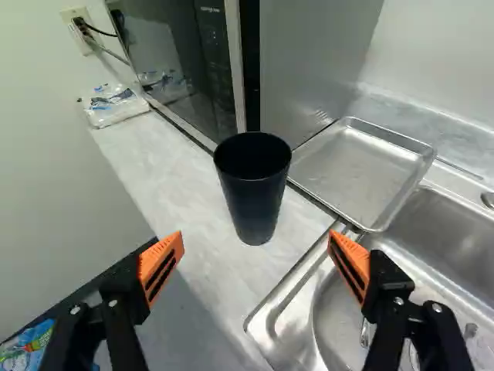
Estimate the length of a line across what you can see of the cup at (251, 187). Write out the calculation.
Actual span: about 7.8 cm
Edges: (219, 180), (282, 194)
Apparent span = sqrt((282 - 219)^2 + (194 - 180)^2) = 65 px
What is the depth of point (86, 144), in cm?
68.6
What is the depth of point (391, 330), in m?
0.090
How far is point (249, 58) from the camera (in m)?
0.221
